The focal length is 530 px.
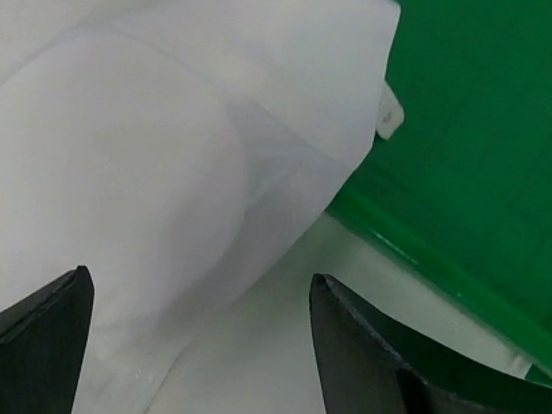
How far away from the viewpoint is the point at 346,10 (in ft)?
0.688

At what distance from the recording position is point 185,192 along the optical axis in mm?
207

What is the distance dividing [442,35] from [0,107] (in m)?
0.228

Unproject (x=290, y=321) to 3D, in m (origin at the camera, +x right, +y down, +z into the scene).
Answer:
(0.007, 0.056, 0.257)

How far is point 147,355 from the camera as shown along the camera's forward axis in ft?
0.789

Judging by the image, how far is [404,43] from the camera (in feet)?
0.960

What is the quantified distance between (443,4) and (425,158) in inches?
3.46

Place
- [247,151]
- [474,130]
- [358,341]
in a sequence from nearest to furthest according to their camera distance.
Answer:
[358,341] < [247,151] < [474,130]

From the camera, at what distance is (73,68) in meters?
0.214

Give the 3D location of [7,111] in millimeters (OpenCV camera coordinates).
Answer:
(-116, -41, 217)

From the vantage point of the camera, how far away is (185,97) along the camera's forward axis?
0.674 feet

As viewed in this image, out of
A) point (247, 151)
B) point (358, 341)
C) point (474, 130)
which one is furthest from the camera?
point (474, 130)

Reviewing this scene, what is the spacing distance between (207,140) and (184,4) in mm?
60

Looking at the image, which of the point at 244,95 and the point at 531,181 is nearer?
the point at 244,95

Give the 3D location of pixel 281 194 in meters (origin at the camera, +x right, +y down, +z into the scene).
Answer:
(0.002, -0.005, 0.203)

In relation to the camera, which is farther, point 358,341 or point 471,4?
point 471,4

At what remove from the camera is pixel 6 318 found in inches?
3.93

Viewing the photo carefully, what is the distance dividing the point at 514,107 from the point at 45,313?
0.273m

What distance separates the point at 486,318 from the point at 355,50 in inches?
4.61

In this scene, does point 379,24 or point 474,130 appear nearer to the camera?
point 379,24

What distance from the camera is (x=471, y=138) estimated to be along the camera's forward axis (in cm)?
29.2

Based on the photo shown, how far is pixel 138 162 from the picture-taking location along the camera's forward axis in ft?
0.687

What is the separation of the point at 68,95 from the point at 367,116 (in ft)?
0.399
